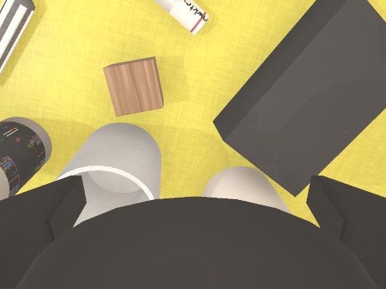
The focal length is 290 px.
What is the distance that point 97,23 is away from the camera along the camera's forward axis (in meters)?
0.227

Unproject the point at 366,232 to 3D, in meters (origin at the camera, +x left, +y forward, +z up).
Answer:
(-0.051, 0.084, -0.026)

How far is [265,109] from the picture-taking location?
205mm

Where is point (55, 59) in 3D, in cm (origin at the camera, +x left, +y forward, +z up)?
(11.0, 23.4, 6.8)

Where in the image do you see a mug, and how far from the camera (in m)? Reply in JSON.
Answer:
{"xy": [120, 157], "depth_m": 0.185}

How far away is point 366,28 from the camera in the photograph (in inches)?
7.53

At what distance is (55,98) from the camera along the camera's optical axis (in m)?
0.244

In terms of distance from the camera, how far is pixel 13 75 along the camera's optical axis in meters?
0.235

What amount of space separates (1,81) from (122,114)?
0.354ft

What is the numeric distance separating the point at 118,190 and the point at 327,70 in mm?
202

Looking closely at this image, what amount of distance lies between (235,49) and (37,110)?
17.5cm

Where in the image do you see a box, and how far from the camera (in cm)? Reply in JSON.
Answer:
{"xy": [313, 92], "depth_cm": 20.3}

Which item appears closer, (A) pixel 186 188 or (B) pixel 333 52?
(B) pixel 333 52

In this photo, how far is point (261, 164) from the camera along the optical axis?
0.219 m

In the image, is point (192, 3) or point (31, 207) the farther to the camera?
point (192, 3)

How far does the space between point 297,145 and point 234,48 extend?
9.5 centimetres

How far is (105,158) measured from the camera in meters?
0.179

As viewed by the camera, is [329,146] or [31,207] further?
[329,146]

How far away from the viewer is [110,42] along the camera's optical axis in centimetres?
23.3

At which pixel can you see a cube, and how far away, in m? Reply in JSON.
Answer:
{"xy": [134, 86], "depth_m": 0.211}
